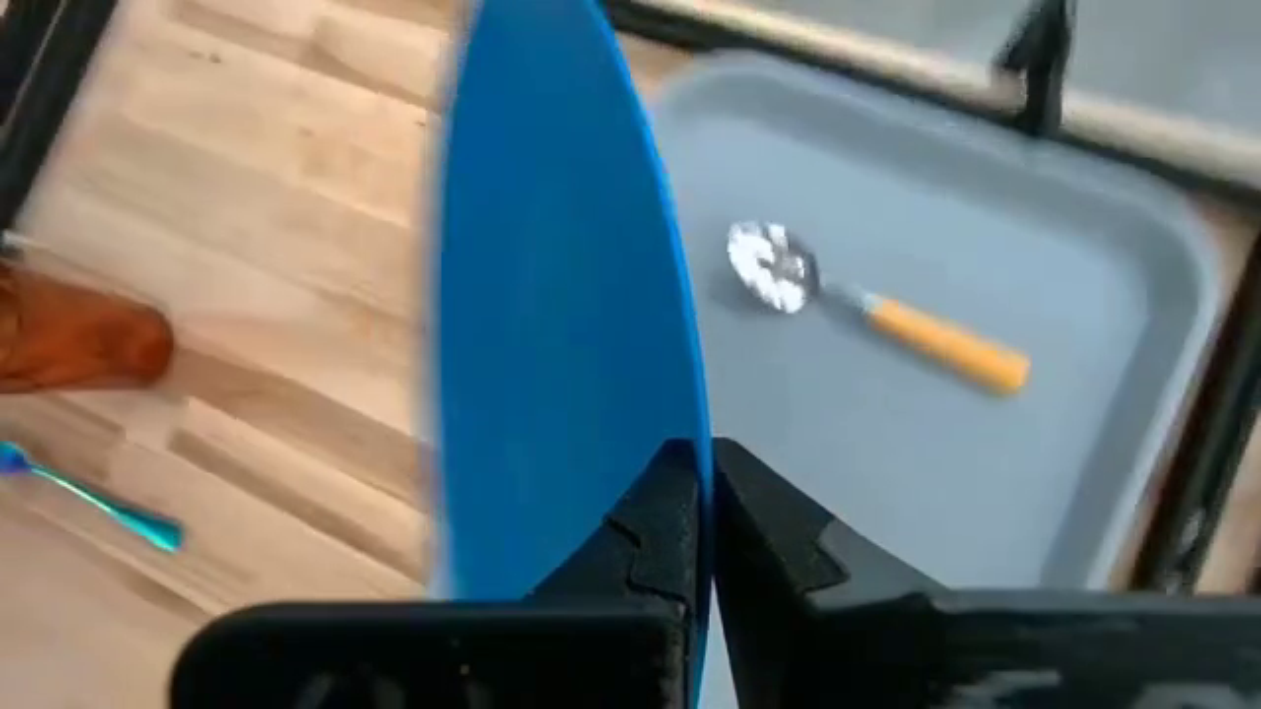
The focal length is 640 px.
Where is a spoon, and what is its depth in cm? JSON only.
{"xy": [773, 258], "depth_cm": 39.7}
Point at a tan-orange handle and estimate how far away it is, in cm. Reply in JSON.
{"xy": [988, 363], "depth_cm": 38.0}
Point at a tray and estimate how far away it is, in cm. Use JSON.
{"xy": [1035, 243], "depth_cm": 39.3}
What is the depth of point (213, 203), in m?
0.500
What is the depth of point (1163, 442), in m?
0.355
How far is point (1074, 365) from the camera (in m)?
0.381
